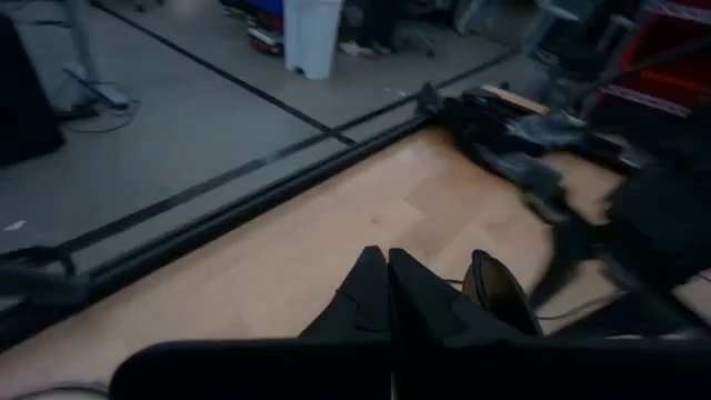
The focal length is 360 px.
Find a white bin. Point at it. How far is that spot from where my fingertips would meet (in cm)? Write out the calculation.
Where the fingertips would meet: at (391, 266), depth ≈ 11.0 cm
White bin: at (311, 36), depth ≈ 255.8 cm
Forward = object depth - fingertip depth = 255.8 - 11.0 = 244.8 cm
Right of the fingertips ≈ -34.0 cm
Down from the fingertips ≈ -121.1 cm
Total distance = sqrt(forward^2 + right^2 + down^2) = sqrt(244.8^2 + (-34.0)^2 + (-121.1)^2) = 275.2 cm
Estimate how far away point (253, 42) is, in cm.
310.9
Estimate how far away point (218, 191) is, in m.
1.588
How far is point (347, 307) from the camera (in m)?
0.069
